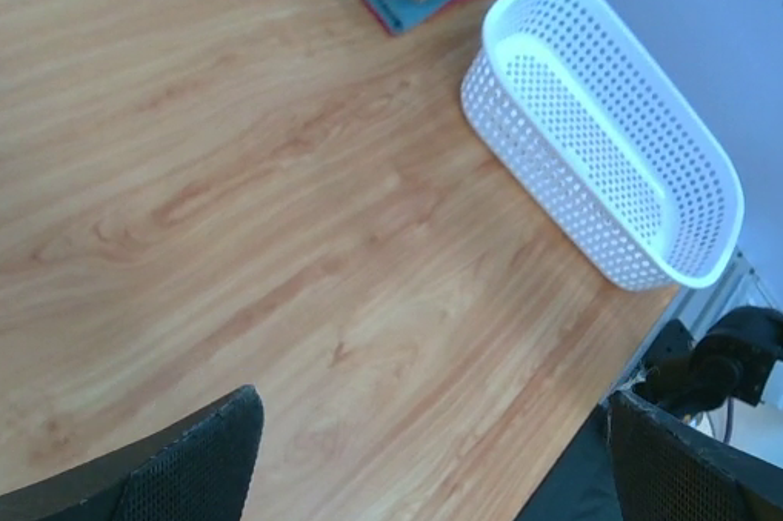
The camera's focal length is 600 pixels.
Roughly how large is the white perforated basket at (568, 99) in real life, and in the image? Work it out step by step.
Actual size ≈ 35.1 cm
Opposite edges: (492, 8), (717, 277)
Apparent size = √((717 - 492)² + (277 - 8)²) = 351 px
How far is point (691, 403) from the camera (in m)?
0.583
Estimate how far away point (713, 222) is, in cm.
70.6
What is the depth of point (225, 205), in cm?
45.7
